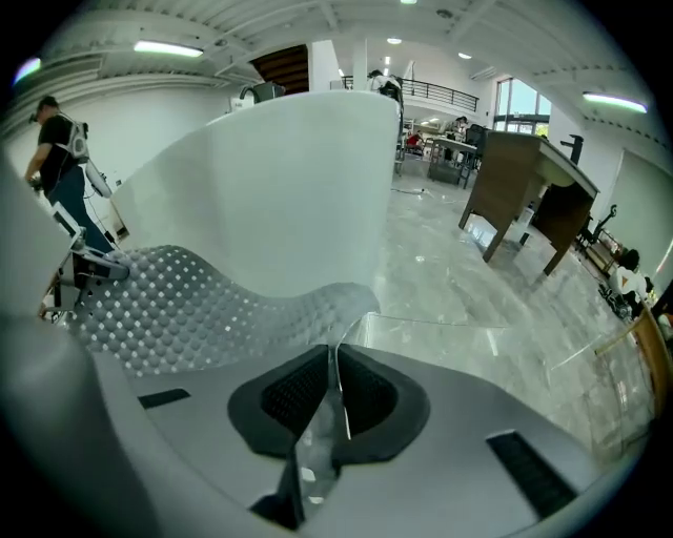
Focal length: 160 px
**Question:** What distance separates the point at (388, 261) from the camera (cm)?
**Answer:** 76.2 centimetres.

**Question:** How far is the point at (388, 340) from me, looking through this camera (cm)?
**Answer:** 46.4 centimetres.

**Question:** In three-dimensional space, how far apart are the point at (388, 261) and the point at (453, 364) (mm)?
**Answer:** 517 millimetres.

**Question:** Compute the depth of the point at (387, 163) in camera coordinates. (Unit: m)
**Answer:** 0.216 metres.

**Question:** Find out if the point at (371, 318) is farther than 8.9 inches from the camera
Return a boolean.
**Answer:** True

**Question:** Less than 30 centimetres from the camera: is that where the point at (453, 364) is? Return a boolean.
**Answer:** False

